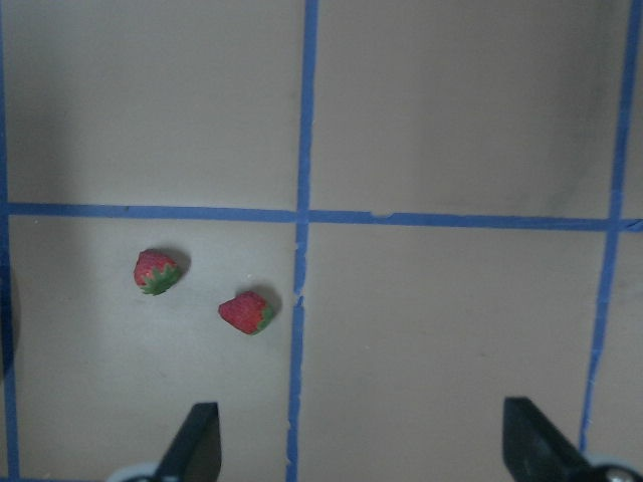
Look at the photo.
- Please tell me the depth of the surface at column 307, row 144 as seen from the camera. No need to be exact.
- 0.36 metres
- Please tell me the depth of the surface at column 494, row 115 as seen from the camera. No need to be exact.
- 0.35 metres
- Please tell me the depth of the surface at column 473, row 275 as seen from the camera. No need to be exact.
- 0.37 metres
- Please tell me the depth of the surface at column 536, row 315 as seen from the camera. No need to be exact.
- 0.37 metres
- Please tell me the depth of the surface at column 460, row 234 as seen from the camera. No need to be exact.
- 0.36 metres
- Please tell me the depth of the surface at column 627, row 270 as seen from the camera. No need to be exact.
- 0.37 metres
